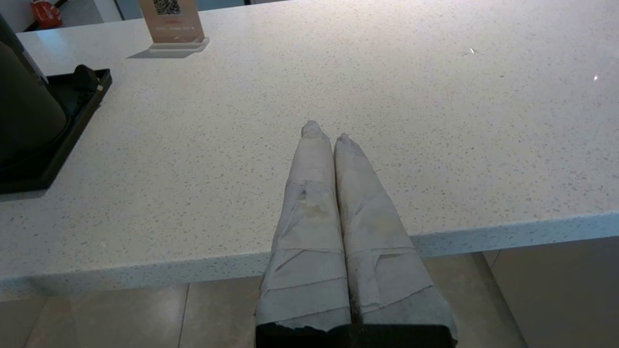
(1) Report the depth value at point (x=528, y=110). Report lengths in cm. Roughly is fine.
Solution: Around 41 cm
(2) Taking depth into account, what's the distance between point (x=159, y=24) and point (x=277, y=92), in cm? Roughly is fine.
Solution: Around 28 cm
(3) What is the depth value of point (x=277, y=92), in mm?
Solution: Around 475 mm
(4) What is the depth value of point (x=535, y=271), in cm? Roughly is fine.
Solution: Around 86 cm
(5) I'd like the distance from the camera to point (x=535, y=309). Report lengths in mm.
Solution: Around 897 mm
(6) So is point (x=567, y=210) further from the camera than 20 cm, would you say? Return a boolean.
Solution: True
